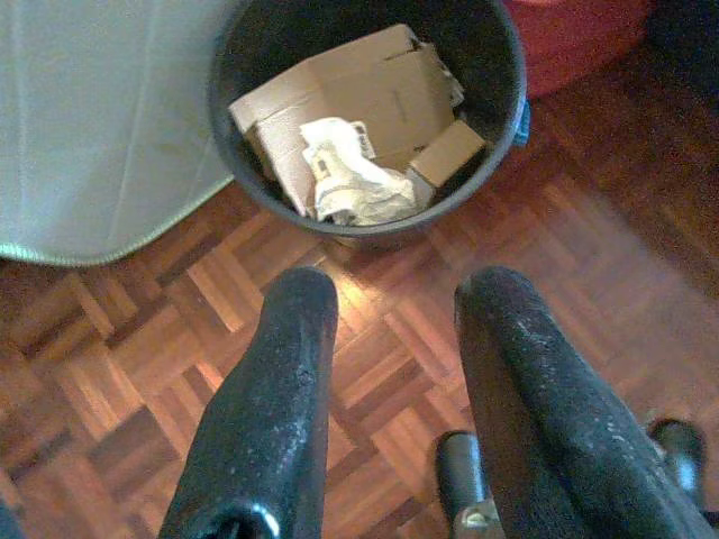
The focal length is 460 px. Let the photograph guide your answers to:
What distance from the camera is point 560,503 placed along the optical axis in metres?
0.056

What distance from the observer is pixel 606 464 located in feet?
0.178

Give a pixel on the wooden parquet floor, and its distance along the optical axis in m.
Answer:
(167,348), 0.697 m

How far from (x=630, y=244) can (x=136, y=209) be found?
0.694 metres

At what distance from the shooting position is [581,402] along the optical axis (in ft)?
0.197

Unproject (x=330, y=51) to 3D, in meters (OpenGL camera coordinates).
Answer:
(-0.036, 0.241, -0.506)

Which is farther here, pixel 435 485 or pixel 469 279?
pixel 435 485

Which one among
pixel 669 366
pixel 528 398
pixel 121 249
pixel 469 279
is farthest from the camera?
pixel 121 249

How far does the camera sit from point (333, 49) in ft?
1.655

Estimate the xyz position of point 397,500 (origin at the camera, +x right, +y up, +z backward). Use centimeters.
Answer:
(4.6, -31.5, -61.9)

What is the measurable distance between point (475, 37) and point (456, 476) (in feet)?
1.678

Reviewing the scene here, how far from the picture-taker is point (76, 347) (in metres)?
0.721

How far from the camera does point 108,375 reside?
0.704 metres

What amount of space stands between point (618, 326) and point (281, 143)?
504 mm

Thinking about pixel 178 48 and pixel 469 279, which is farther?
pixel 178 48

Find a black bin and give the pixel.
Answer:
(494, 112)

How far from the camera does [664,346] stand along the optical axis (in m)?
0.609

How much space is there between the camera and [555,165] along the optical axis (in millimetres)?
672

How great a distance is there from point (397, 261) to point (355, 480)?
1.027 ft
